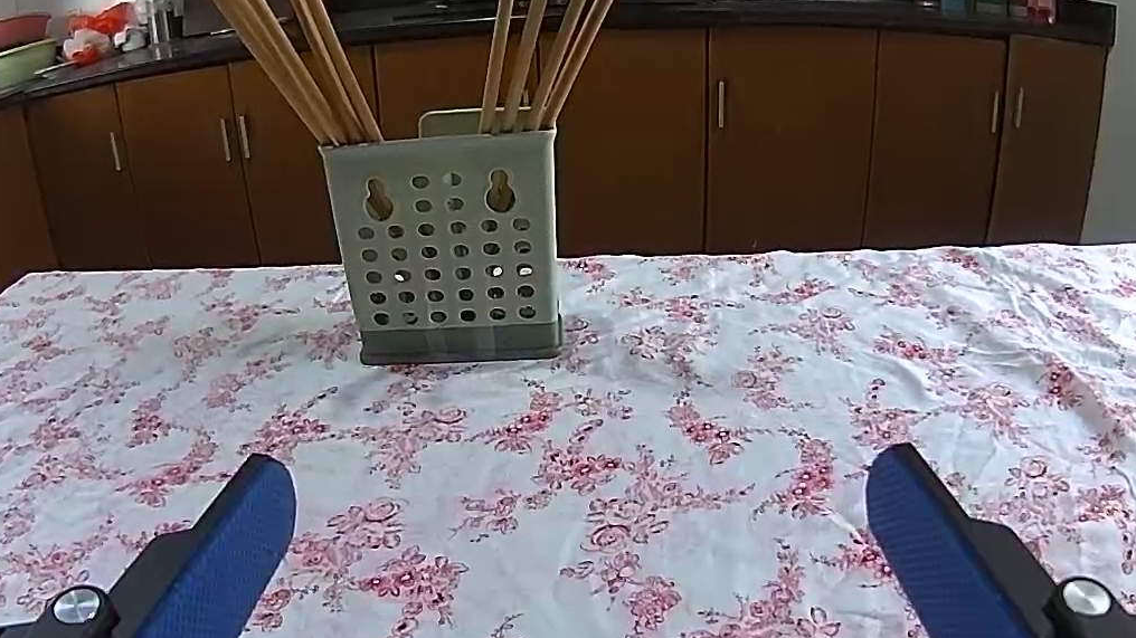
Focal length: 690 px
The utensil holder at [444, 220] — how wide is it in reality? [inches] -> 4.8 inches
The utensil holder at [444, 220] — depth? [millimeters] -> 373 millimeters
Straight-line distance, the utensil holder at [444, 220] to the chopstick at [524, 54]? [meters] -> 0.102 meters
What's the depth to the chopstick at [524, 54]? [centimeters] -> 33.0 centimeters
